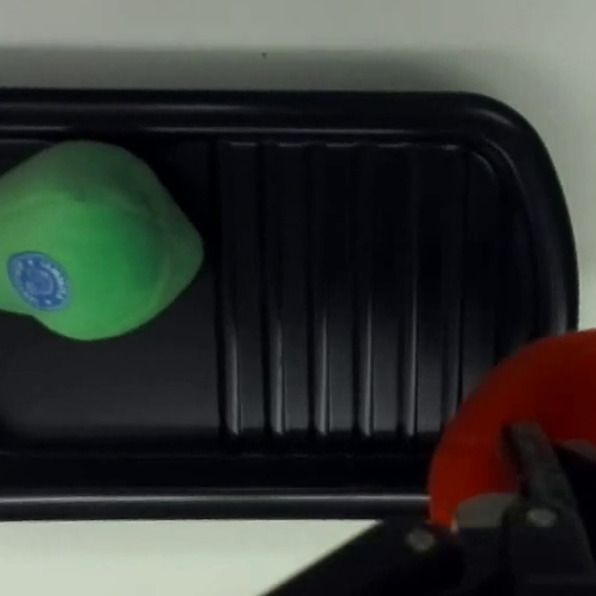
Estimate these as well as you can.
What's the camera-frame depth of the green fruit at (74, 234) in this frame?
26.4 centimetres
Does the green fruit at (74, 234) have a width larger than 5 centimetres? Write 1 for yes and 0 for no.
1
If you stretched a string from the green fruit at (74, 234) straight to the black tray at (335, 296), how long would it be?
10.1 centimetres
